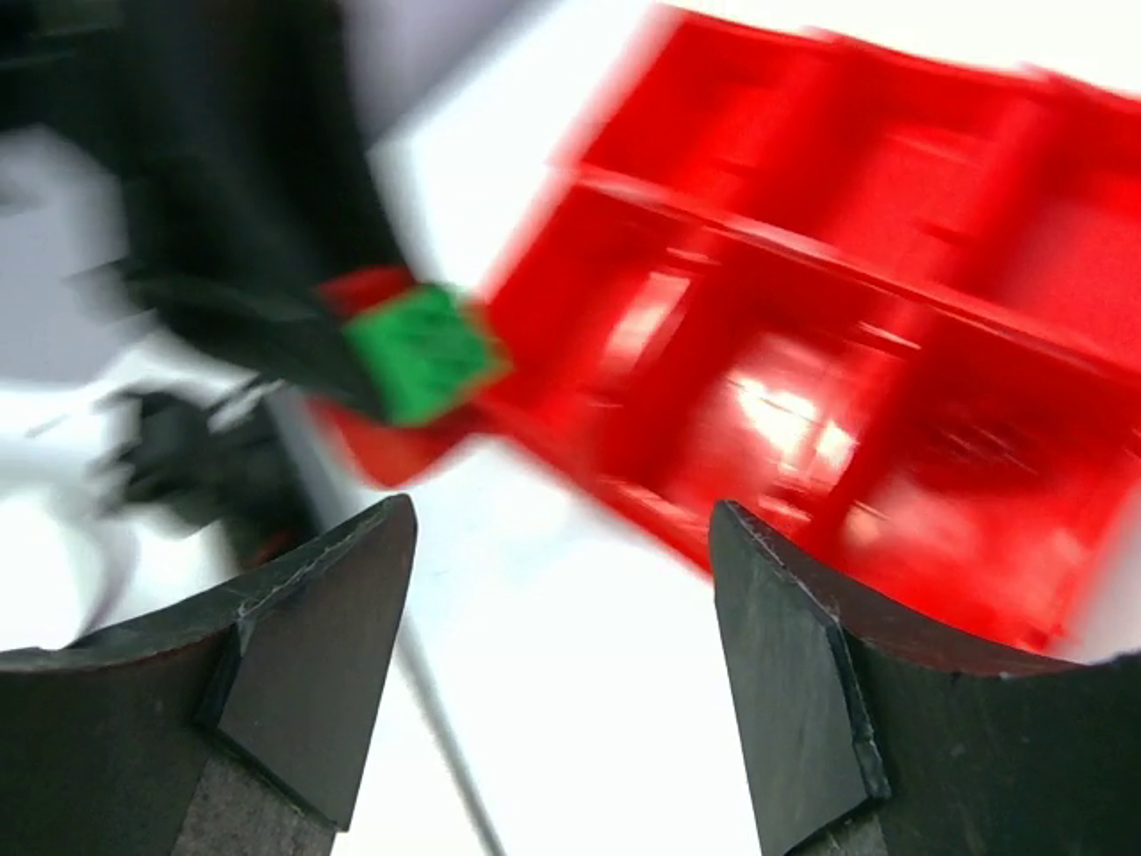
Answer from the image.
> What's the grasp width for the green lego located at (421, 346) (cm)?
3.3
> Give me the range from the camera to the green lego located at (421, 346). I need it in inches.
7.9
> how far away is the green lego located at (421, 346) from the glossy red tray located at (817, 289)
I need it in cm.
25.1
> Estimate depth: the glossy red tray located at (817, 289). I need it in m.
0.376
